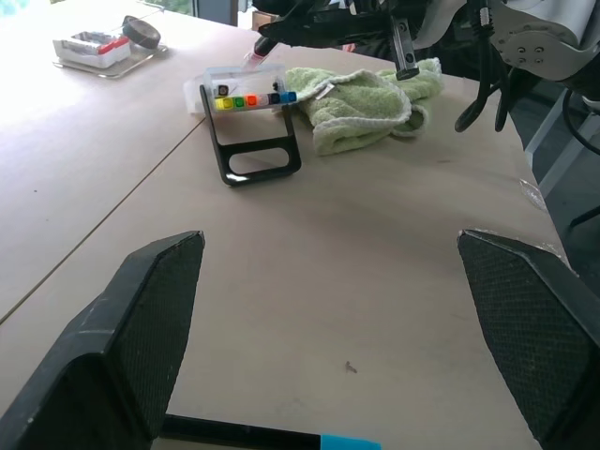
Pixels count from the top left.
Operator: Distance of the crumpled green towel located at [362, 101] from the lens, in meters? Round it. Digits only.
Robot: 0.41
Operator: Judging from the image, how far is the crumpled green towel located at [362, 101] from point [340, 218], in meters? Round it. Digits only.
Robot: 0.16
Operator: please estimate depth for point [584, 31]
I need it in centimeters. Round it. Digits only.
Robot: 30
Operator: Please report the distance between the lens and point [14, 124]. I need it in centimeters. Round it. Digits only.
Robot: 36
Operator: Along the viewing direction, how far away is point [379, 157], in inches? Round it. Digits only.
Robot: 16
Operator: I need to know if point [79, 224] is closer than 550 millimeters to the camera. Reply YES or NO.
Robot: YES
